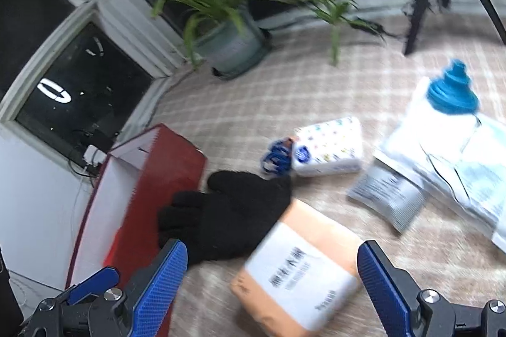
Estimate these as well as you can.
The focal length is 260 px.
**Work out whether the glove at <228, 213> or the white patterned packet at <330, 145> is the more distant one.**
the glove

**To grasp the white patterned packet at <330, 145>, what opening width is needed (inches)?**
2.9 inches

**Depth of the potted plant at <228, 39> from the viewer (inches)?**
16.4 inches

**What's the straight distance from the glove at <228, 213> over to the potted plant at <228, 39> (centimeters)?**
31.2 centimeters

